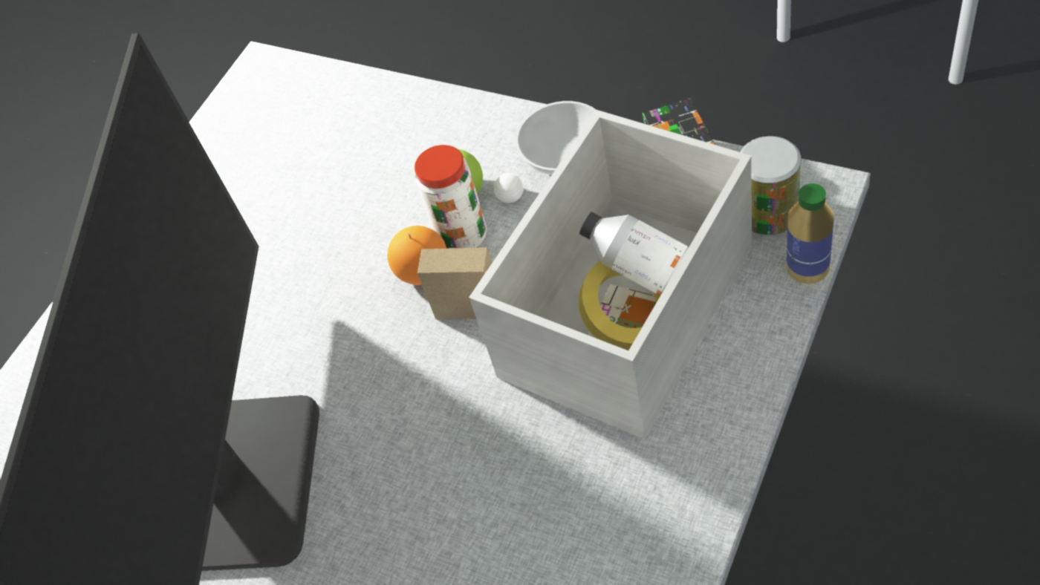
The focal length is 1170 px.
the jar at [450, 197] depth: 144 cm
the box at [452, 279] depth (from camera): 141 cm
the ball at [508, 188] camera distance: 155 cm
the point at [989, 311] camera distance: 213 cm
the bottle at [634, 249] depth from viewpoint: 132 cm
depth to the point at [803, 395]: 209 cm
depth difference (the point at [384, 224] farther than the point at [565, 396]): 23 cm
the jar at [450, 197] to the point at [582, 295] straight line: 22 cm
